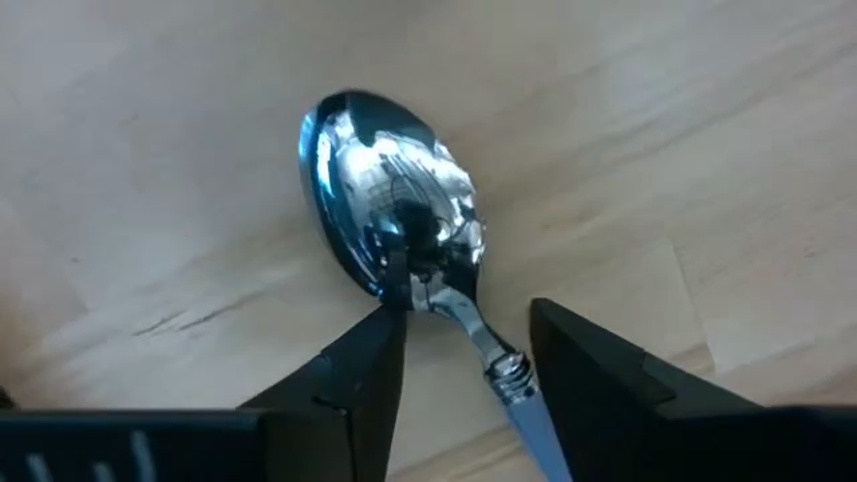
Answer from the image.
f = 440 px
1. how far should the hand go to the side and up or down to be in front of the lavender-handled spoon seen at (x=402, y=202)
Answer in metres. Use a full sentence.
Pointing the fingers straight at the lavender-handled spoon seen at (x=402, y=202) calls for a shift of 0.016 meters to the left and 0.033 meters up.
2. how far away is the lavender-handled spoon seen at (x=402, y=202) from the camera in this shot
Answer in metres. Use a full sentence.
Measured from the camera, the lavender-handled spoon seen at (x=402, y=202) is 0.091 meters away.
